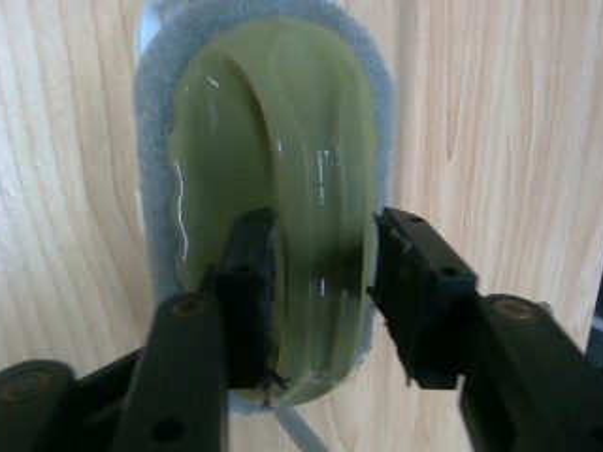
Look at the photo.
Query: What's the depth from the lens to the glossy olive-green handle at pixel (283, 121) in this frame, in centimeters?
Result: Close to 9.0 centimeters.
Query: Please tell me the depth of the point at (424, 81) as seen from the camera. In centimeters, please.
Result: About 19.8 centimeters from the camera.
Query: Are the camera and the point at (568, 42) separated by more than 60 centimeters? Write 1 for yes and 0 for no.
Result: 0
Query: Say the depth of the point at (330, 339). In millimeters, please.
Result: Approximately 100 millimeters.
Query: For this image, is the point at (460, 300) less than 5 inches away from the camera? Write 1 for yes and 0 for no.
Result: 1
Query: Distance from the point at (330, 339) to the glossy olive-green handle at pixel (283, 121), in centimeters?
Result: That's roughly 5.3 centimeters.
